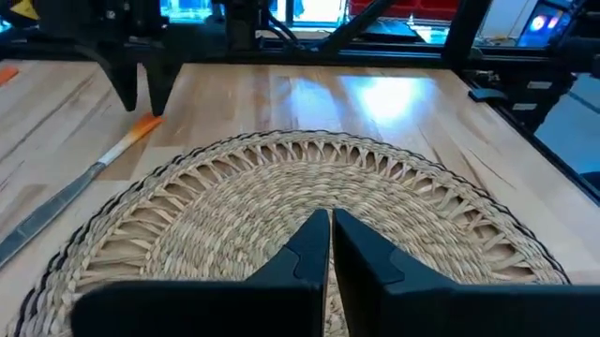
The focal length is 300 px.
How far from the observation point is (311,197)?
0.923 feet

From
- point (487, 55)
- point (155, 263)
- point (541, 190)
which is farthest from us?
point (487, 55)

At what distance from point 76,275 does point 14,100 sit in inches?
12.14

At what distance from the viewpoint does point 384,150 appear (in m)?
0.341

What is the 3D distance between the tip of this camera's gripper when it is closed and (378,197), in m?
0.186

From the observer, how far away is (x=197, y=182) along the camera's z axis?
0.290 meters

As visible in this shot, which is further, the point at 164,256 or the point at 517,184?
the point at 517,184

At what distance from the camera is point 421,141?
365 millimetres

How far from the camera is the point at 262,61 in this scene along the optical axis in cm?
50.7

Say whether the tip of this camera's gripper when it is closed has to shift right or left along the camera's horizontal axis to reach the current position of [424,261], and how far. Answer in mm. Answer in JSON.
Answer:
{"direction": "right", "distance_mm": 85}

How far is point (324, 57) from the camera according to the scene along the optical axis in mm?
516

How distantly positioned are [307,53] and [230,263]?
1.296 feet

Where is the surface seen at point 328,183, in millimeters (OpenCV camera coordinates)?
(25, 11, 297)

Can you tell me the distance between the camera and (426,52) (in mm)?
553

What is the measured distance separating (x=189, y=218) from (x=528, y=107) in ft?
2.108

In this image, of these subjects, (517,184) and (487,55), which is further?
(487,55)

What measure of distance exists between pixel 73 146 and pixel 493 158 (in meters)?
0.466

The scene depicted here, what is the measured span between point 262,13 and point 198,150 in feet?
0.956

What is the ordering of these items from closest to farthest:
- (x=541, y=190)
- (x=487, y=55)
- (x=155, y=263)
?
(x=155, y=263), (x=541, y=190), (x=487, y=55)

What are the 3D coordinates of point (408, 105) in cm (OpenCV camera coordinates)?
(15.1, -9.5, 43.2)

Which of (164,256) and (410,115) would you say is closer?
(164,256)

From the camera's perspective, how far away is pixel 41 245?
0.231 meters

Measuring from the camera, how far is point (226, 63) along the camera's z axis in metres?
0.502

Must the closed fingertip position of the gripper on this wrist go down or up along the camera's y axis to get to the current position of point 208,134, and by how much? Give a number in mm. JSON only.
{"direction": "up", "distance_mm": 63}

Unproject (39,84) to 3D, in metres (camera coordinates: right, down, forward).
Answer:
(-0.361, -0.120, 0.412)

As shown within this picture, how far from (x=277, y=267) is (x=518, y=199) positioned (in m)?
0.322

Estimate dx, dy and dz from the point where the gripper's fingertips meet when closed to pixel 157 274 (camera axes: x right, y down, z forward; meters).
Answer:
(-0.116, 0.056, 0.109)
